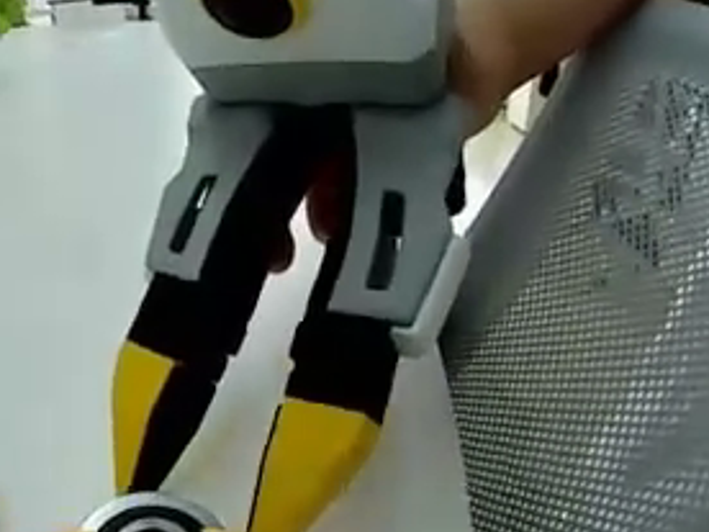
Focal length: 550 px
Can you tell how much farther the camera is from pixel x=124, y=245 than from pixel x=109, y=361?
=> Roughly 8.1 cm
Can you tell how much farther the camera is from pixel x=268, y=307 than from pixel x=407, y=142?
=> Roughly 10.1 cm
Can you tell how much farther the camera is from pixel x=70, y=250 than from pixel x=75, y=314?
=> Roughly 4.7 cm
